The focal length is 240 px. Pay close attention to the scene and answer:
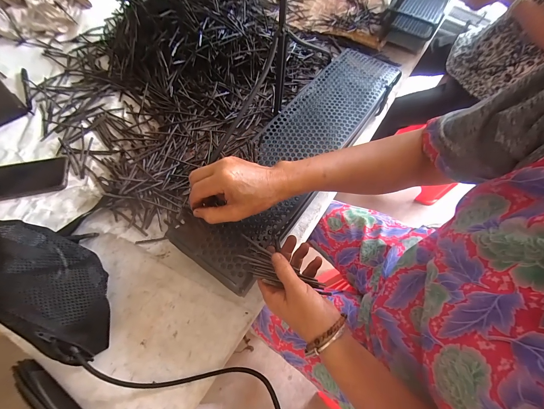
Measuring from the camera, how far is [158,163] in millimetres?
484

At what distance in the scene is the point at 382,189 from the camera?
35.4 centimetres

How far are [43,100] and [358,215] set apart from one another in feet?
2.52

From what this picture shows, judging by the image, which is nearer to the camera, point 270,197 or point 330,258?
point 270,197

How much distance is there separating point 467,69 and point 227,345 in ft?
3.58

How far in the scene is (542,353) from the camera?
0.17m

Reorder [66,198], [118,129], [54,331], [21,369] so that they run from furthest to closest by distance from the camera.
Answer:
[118,129] > [66,198] > [21,369] > [54,331]

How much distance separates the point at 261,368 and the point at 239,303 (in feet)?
2.02

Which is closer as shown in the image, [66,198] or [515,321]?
[515,321]

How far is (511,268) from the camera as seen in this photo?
21.0 cm

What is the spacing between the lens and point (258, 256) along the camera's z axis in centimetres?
32.9

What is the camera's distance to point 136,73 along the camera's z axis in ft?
1.92

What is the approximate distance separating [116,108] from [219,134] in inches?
10.11

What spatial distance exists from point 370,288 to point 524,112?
322mm

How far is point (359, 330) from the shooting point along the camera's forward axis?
0.40 m

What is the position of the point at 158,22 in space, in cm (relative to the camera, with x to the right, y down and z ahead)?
(-26.4, -42.4, 55.6)

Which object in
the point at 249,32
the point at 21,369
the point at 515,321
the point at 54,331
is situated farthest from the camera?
the point at 249,32

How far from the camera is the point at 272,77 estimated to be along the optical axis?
62.1cm

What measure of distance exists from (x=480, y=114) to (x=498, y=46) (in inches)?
31.64

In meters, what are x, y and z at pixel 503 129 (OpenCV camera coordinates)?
(0.220, -0.071, 0.227)

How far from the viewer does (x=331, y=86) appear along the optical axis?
1.734 ft

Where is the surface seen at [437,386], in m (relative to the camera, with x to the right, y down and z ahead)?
(0.159, 0.175, 0.229)
